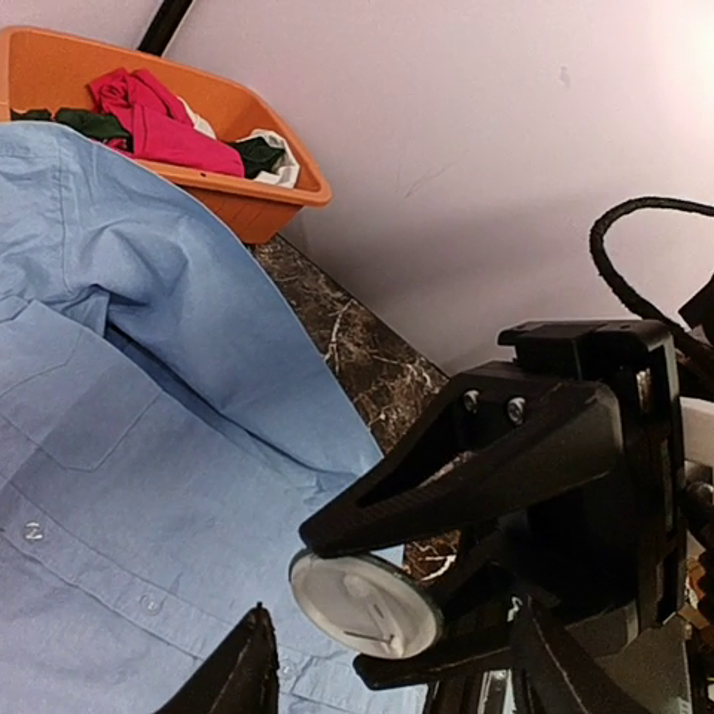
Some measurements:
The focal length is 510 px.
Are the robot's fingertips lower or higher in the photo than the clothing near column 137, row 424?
lower

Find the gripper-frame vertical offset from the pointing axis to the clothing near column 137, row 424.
8.1 centimeters down

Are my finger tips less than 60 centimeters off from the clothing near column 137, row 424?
yes

